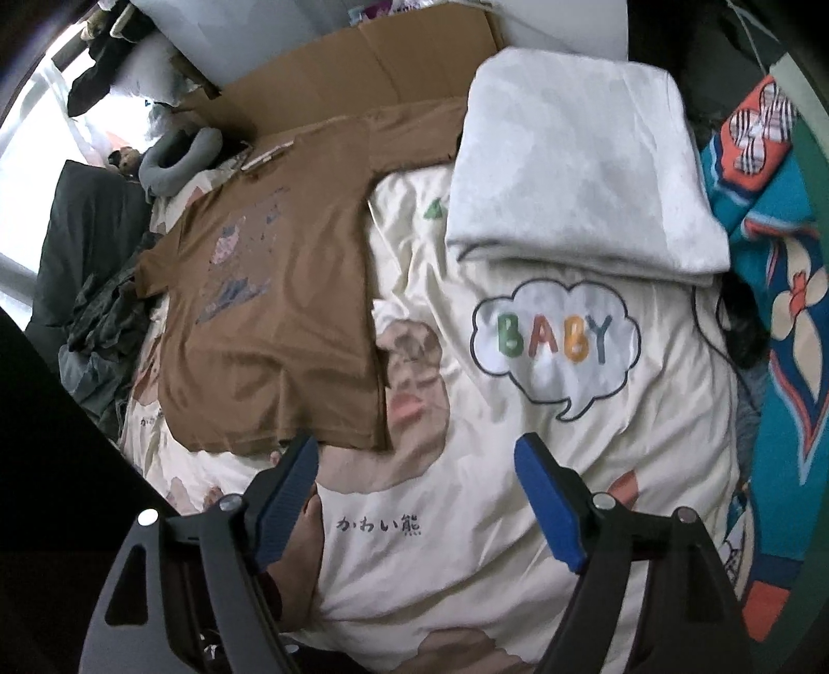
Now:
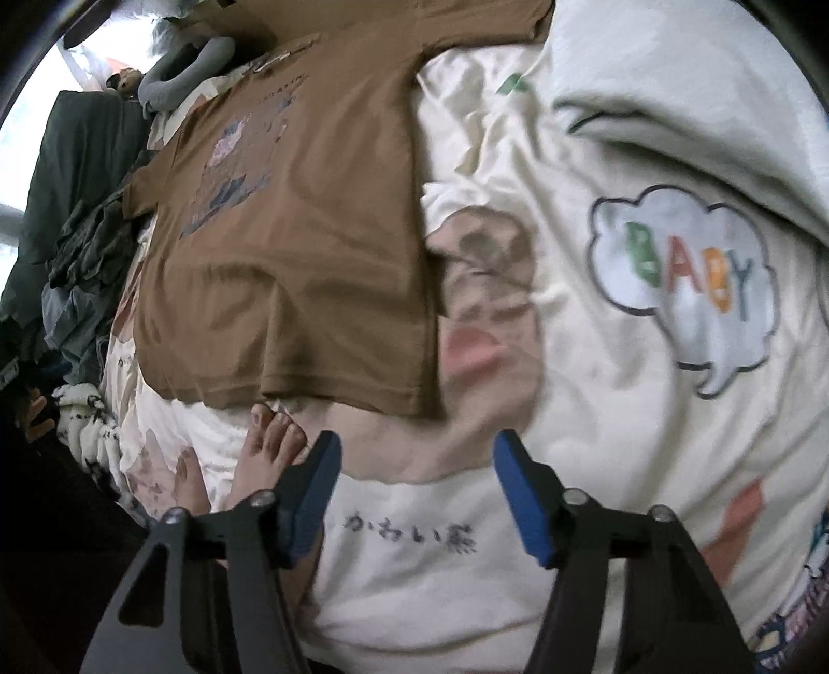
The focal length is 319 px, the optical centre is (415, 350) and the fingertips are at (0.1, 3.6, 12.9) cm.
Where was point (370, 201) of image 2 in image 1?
[341, 313]
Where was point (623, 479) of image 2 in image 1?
[499, 476]
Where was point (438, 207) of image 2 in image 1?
[381, 318]
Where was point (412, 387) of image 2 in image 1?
[371, 430]
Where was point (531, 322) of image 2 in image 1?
[440, 387]
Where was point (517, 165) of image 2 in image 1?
[430, 284]
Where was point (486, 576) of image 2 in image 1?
[430, 551]
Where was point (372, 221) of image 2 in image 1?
[343, 327]
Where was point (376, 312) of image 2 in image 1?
[348, 387]
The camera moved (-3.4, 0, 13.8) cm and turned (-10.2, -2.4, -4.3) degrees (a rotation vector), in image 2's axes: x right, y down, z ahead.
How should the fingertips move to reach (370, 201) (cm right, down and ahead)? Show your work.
In image 1: (341, 313)
Lens distortion: too large to triangulate
Depth by eye ≈ 22.3 cm
Right of the camera ≈ -3.4 cm
Down from the camera ≈ -11.4 cm
Offset = (right, down, depth) - fingertips = (-3.4, -11.4, 22.3) - (0.1, 3.6, 12.9) = (-3.5, -15.0, 9.4) cm
Would closing now pinch that exact spot? no
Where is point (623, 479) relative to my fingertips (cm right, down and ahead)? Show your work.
In image 1: (499, 476)
Lens distortion: too large to triangulate
Depth by eye ≈ 14.3 cm
Right of the camera ≈ 11.9 cm
Down from the camera ≈ 7.4 cm
Offset = (right, down, depth) - fingertips = (11.9, 7.4, 14.3) - (0.1, 3.6, 12.9) = (11.8, 3.8, 1.4) cm
Would closing now pinch that exact spot? no
